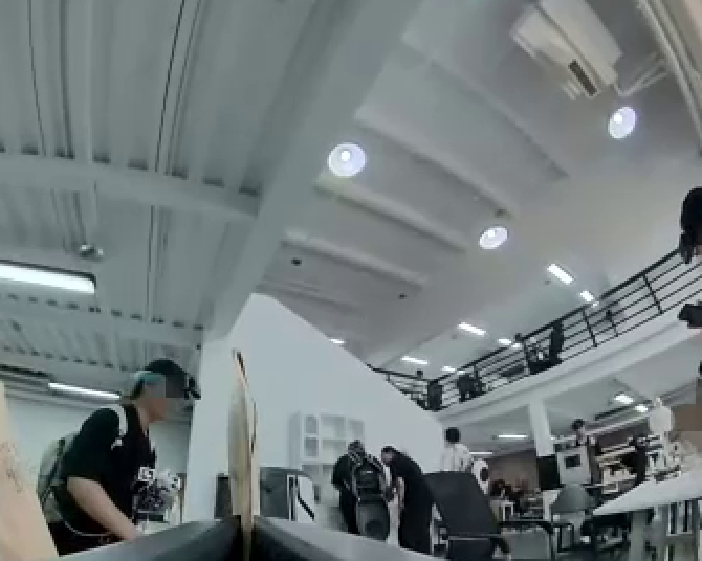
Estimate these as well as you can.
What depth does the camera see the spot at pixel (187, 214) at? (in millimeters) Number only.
1995
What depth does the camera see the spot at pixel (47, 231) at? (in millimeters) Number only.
1740
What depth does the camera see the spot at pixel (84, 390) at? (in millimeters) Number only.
3226
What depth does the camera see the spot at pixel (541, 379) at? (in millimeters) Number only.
5425
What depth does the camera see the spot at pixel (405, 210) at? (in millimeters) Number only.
6540
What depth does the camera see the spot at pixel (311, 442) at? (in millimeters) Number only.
3321
